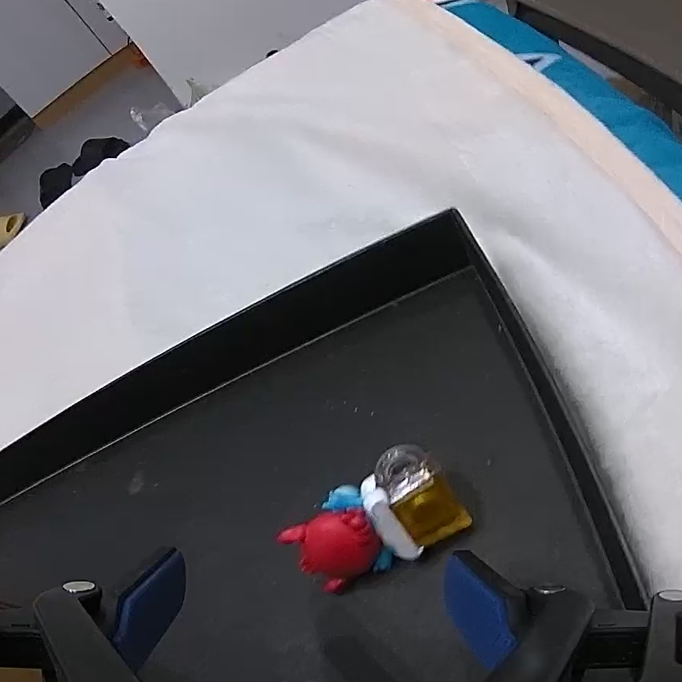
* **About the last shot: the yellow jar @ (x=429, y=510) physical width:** 2 cm.
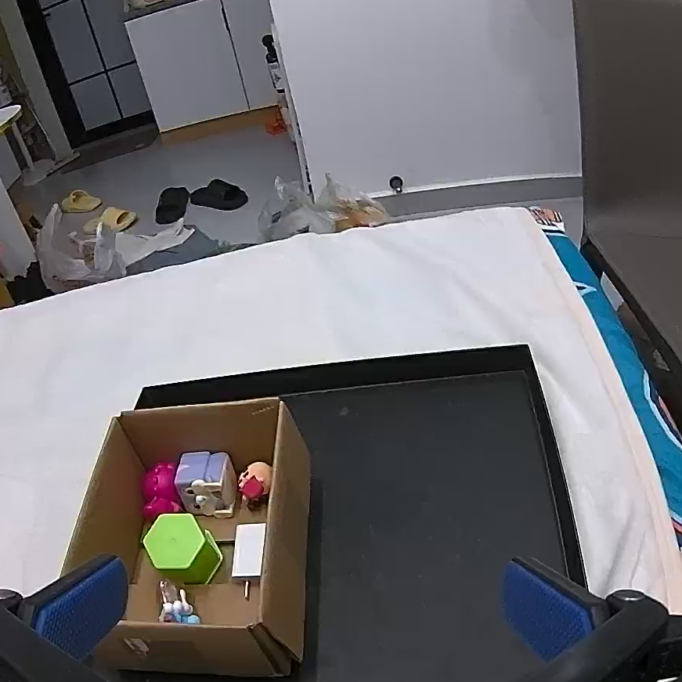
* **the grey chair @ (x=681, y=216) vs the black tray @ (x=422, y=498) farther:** The grey chair.
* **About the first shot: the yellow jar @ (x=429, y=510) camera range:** 18 cm.
